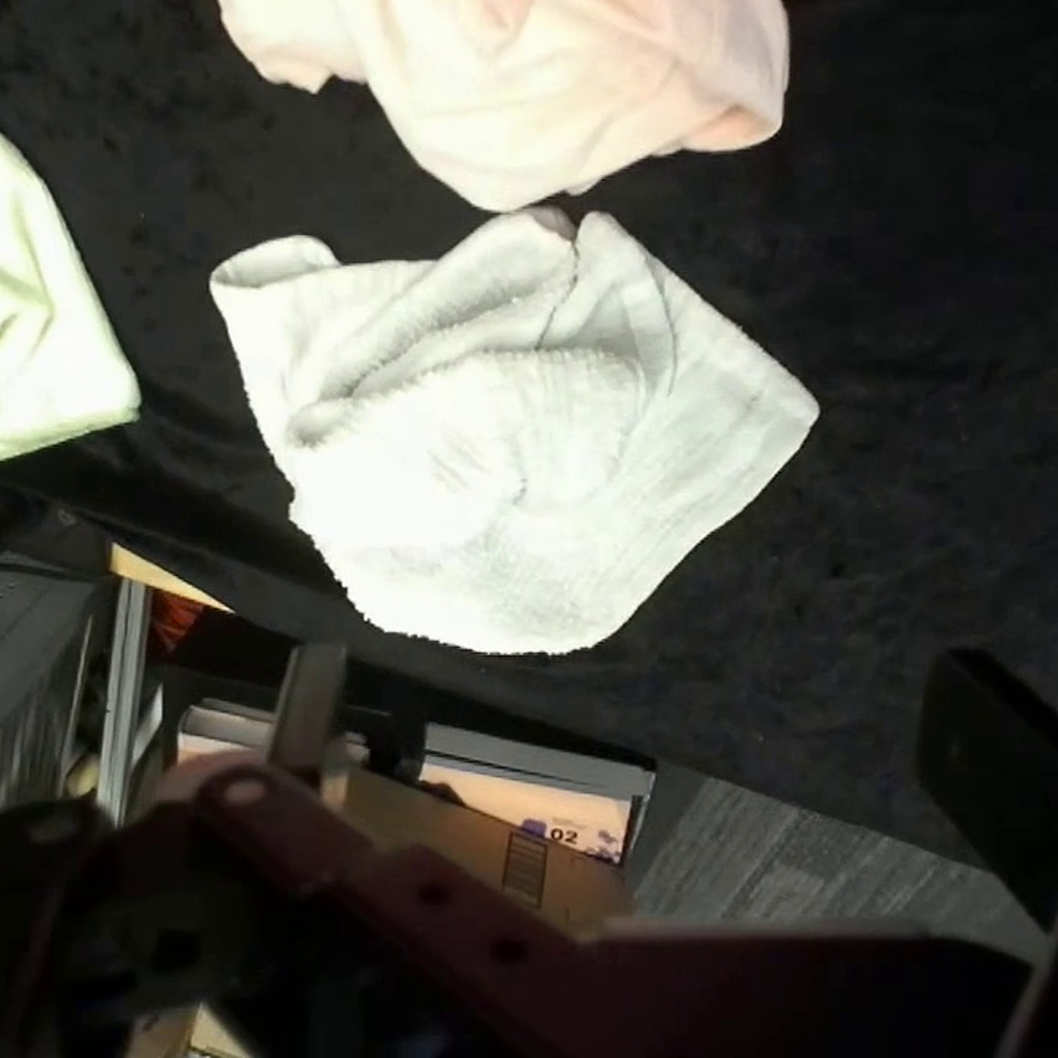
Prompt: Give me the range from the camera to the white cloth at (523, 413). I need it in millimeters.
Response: Looking through the camera, the white cloth at (523, 413) is about 379 mm away.

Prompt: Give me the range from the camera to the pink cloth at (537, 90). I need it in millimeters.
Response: Looking through the camera, the pink cloth at (537, 90) is about 330 mm away.

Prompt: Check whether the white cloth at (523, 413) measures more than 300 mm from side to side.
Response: No

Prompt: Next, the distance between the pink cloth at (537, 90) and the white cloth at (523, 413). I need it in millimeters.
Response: The real-world distance between the pink cloth at (537, 90) and the white cloth at (523, 413) is approximately 106 mm.

